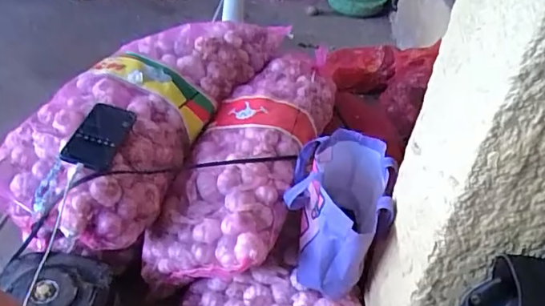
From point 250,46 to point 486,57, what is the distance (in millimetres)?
750

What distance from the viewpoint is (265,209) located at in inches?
34.34

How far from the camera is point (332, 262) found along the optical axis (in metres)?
0.831

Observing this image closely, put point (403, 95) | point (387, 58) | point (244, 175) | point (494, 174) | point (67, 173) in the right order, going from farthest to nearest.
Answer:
point (387, 58)
point (403, 95)
point (244, 175)
point (67, 173)
point (494, 174)

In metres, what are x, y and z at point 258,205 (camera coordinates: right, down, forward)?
(-0.024, 0.091, 0.856)

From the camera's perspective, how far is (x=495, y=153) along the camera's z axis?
0.508 metres

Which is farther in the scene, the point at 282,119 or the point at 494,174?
the point at 282,119

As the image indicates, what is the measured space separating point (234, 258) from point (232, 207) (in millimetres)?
98

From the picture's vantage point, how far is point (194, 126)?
102.9 centimetres

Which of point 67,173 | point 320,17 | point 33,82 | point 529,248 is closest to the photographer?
point 529,248

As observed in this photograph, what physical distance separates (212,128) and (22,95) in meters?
0.845

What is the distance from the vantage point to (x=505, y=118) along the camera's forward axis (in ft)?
1.592

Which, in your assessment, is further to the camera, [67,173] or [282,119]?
[282,119]

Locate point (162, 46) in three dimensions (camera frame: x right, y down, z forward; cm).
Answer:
(-25.4, -24.5, 113.7)

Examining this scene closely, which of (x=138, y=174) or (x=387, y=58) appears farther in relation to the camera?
(x=387, y=58)

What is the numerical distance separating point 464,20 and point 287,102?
0.520 meters

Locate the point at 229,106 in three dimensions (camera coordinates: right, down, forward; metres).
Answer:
(-0.094, -0.102, 1.075)

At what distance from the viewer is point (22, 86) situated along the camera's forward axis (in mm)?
1577

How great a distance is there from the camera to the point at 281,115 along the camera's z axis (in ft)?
3.301

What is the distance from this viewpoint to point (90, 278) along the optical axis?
844 millimetres

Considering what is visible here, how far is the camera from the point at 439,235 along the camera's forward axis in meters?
0.599

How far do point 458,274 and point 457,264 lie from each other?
0.058 feet

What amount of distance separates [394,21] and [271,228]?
1511 mm
